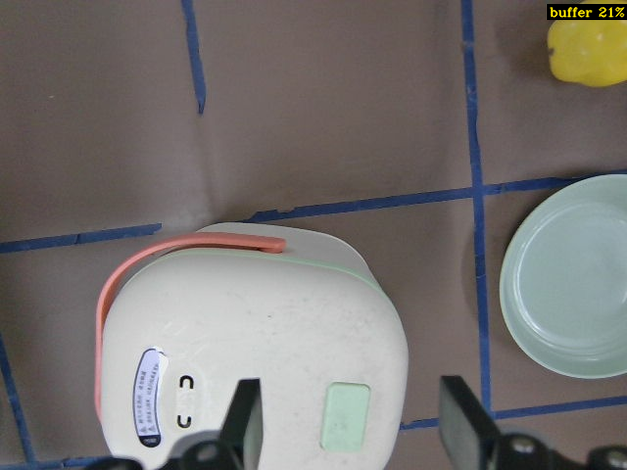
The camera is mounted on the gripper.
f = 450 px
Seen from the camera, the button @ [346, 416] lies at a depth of 0.267 meters.
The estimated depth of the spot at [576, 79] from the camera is 0.382 meters.
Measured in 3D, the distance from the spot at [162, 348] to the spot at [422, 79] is 0.310 meters.
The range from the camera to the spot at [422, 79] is 0.406 meters.
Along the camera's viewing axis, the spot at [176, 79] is 0.401 meters out.
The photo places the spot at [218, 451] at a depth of 0.108 meters.
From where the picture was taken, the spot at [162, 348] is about 0.255 meters away.
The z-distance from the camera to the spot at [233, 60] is 0.399 meters.
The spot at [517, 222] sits 0.434 meters from the camera.
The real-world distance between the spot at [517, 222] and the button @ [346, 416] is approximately 0.268 meters.
